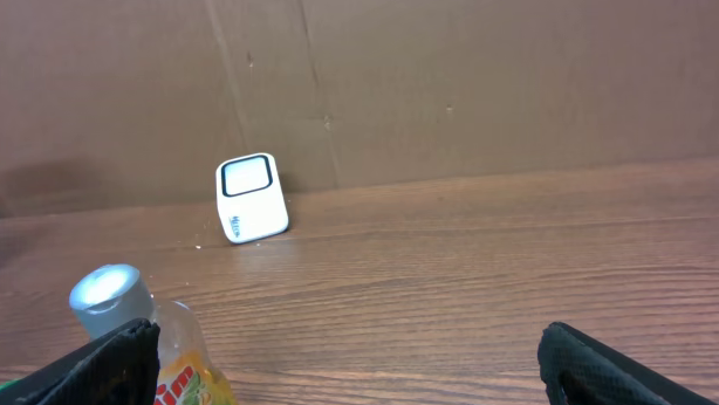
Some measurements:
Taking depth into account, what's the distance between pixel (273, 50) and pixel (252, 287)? 358 millimeters
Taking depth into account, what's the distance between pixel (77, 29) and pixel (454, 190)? 660 millimeters
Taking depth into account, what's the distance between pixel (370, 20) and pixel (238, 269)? 387 millimeters
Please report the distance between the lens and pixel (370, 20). 537 millimeters
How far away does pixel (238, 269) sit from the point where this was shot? 478 millimeters
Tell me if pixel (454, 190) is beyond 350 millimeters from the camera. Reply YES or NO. YES
